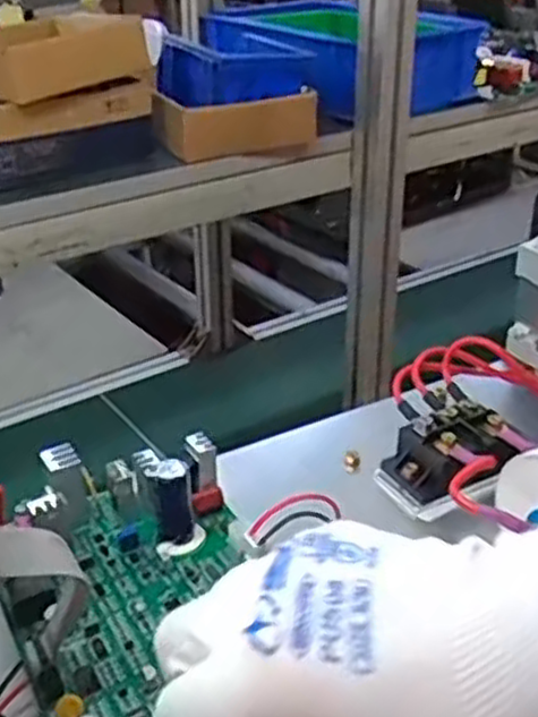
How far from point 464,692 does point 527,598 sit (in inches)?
1.17

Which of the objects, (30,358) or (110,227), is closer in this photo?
(110,227)

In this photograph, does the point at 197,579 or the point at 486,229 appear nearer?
the point at 197,579

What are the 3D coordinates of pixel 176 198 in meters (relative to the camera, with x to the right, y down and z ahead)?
(-0.087, -0.150, 0.788)

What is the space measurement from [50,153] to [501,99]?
21.24 inches

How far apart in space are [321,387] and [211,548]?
73.8 centimetres

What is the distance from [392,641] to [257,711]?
0.039 metres

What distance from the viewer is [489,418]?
18.69 inches

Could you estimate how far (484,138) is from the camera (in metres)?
0.972

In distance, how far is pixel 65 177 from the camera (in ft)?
2.437

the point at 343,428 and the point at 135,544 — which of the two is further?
the point at 343,428

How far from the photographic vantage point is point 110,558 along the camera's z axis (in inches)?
15.78

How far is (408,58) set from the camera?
82.4 centimetres

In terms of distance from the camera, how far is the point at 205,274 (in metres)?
1.246

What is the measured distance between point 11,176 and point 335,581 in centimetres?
58.3

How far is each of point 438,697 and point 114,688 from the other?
17.1cm

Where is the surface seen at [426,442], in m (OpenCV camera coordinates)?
(0.087, 0.046, 0.465)

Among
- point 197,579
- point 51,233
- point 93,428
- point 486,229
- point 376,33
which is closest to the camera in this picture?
point 197,579

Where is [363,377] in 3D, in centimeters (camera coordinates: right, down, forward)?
(11.2, 2.3, 100.1)

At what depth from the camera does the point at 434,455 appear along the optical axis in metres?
0.460

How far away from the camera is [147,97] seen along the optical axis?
0.768 m

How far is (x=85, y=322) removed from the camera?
1.453 metres

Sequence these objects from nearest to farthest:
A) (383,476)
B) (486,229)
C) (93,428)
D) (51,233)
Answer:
(383,476), (51,233), (93,428), (486,229)
